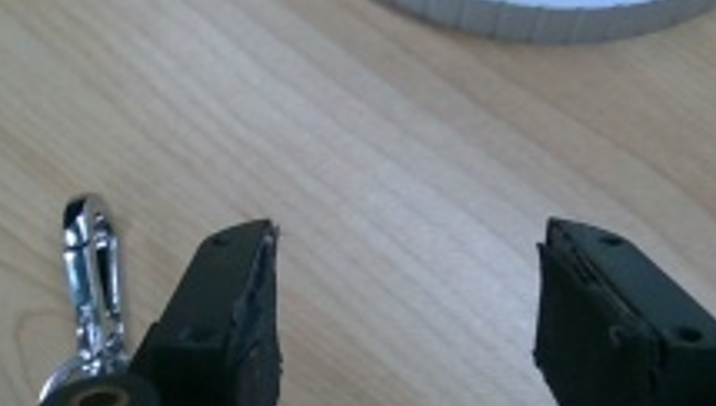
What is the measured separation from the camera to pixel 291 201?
190 millimetres

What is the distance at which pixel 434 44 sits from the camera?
0.206 meters

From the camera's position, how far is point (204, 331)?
0.247 ft

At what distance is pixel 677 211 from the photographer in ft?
0.611

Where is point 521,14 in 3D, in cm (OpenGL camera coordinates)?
(4.4, 5.0, -19.6)

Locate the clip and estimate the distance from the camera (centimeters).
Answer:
[91,274], 17.0 centimeters

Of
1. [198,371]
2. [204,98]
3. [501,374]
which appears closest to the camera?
[198,371]

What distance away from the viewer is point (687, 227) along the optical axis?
0.605ft

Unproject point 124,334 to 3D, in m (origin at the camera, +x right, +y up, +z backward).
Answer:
(-0.057, -0.032, -0.175)

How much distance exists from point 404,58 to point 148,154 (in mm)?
75

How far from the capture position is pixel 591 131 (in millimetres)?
195

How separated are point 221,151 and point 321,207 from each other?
32 mm

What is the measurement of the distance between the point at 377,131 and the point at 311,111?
1.9 cm

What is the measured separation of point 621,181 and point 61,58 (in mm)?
159

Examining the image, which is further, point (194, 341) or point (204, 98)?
point (204, 98)

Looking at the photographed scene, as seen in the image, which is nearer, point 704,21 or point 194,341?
point 194,341

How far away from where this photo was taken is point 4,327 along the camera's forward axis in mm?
180

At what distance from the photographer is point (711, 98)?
198 mm
